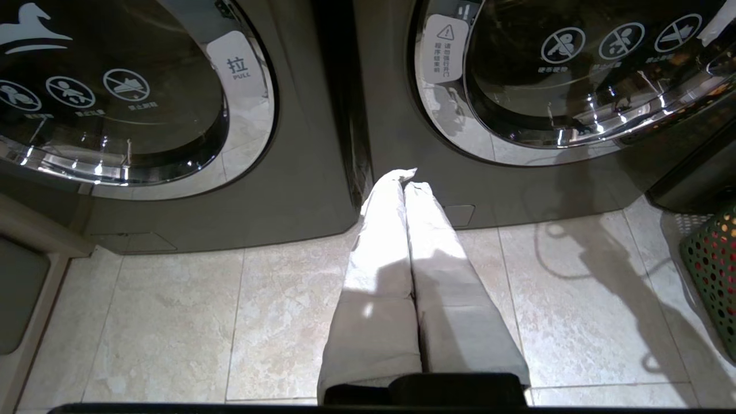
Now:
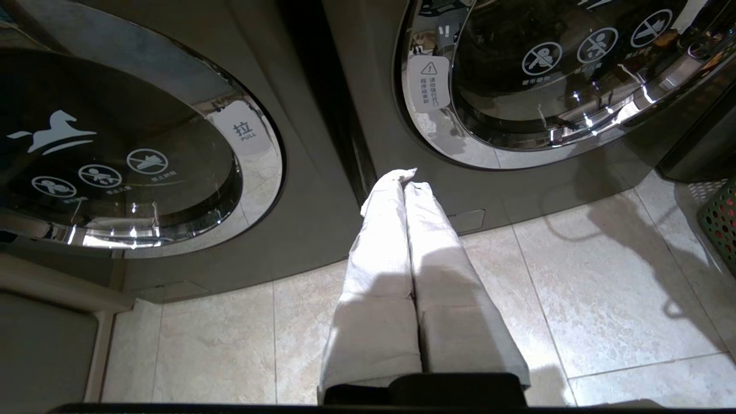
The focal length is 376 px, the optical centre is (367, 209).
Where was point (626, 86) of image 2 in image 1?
[644, 95]
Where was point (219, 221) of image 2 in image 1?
[197, 169]
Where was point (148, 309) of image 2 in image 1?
[107, 258]
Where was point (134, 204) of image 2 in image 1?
[106, 138]
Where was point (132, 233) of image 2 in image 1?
[98, 168]
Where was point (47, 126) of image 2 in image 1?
[15, 20]
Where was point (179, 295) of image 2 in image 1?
[142, 248]
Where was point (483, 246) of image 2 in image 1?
[466, 244]
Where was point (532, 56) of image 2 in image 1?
[554, 41]
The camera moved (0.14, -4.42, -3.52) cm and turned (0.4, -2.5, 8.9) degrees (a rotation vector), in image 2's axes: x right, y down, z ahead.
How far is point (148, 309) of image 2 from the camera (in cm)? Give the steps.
Same point in image 1: (107, 258)
Lens distortion: small
Corrected for the turn = (107, 258) rotated by (-0.4, 2.5, -8.9) degrees = (141, 297)
Shift in y = 297 − 309 = -12 px
Pixels from centre = 297 − 209 = 88 px
Depth = (focal length × move down − pixels from centre × move ahead) ÷ shift = (376 × (-4.42) − 88 × (-3.52)) ÷ (-12) = (-1661.92 − (-309.76)) ÷ (-12) = -1352.16 ÷ (-12) = 112.7 cm
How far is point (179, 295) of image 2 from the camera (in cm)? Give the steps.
Same point in image 1: (142, 248)
Lens distortion: small
Corrected for the turn = (142, 248) rotated by (-0.4, 2.5, -8.9) degrees = (172, 282)
Shift in y = 282 − 295 = -13 px
Pixels from centre = 282 − 209 = 73 px
Depth = (focal length × move down − pixels from centre × move ahead) ÷ shift = (376 × (-4.42) − 73 × (-3.52)) ÷ (-13) = (-1661.92 − (-256.96)) ÷ (-13) = -1404.96 ÷ (-13) = 108.1 cm
